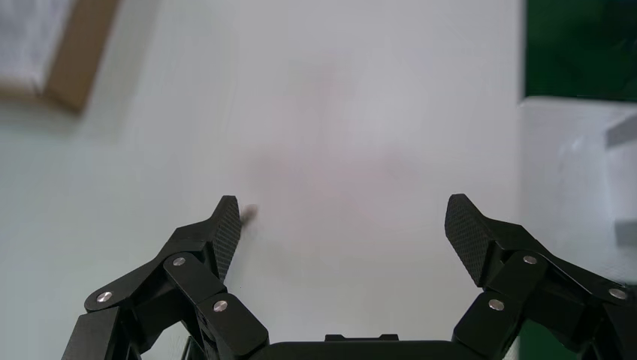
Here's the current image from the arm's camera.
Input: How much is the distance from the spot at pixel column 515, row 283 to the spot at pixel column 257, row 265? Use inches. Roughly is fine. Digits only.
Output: 8
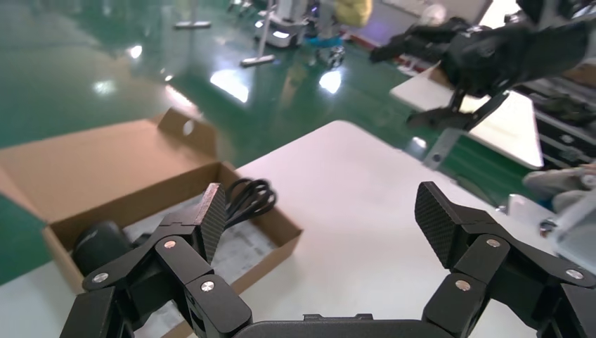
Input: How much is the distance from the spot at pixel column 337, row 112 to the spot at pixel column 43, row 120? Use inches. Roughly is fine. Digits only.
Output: 87
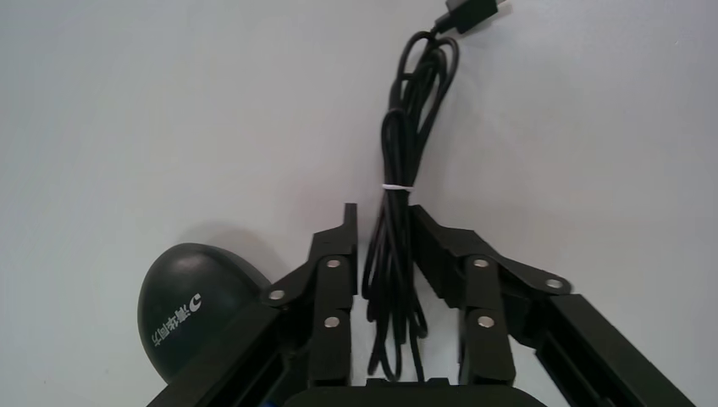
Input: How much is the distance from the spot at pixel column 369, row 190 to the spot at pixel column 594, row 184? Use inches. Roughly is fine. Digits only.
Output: 4
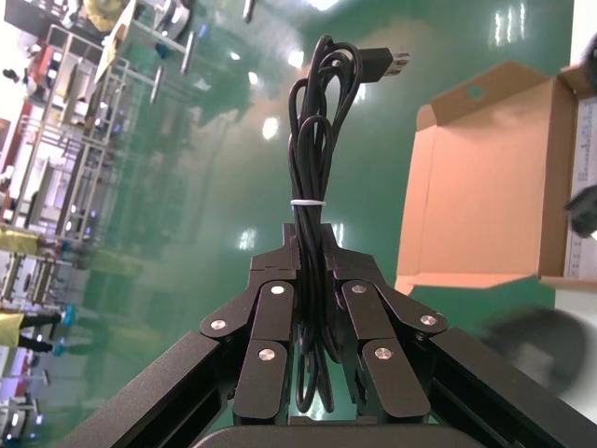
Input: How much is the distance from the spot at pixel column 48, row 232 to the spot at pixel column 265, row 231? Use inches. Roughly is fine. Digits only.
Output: 135
